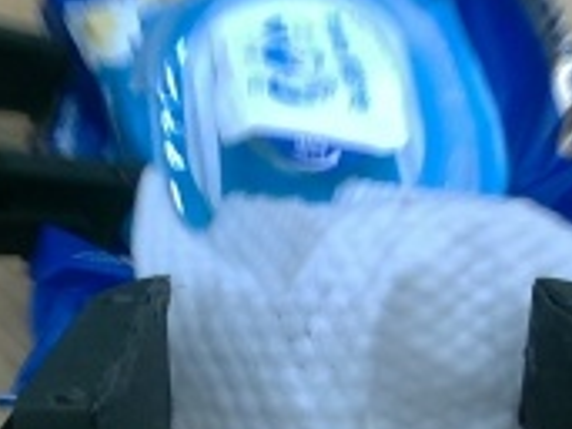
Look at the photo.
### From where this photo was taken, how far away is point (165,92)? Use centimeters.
About 17.6 centimeters.

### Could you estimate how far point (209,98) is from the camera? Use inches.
Around 6.8 inches.

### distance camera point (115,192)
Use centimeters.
The depth is 15.1 centimeters.

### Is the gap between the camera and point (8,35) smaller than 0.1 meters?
no

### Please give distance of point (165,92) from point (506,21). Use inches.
Best guess: 3.5 inches.

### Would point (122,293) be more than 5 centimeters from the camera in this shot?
yes

